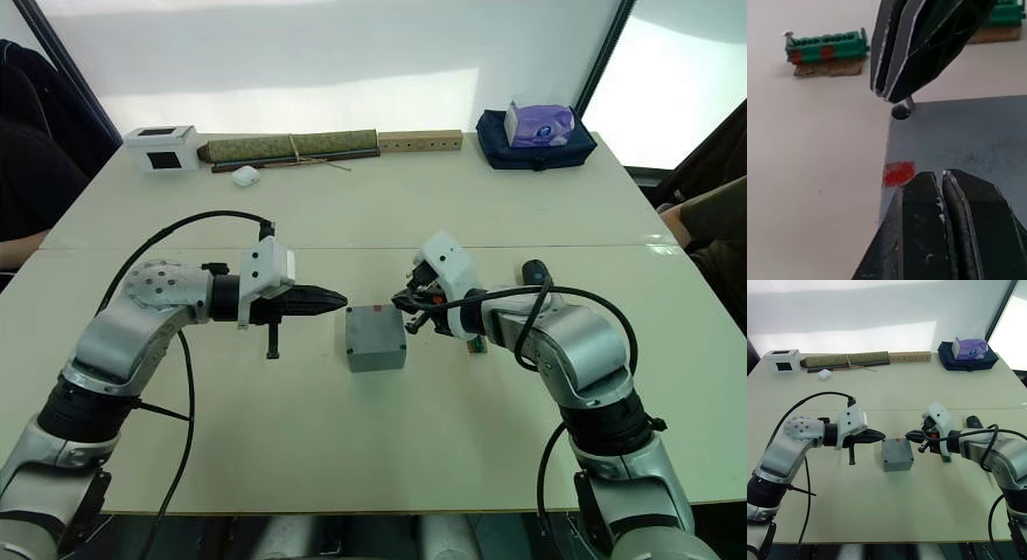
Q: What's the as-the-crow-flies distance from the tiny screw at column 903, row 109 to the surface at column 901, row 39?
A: 0.031 meters.
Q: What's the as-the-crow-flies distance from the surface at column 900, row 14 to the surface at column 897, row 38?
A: 0.008 meters.
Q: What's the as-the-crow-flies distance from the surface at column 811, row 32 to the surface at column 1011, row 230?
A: 0.247 meters.
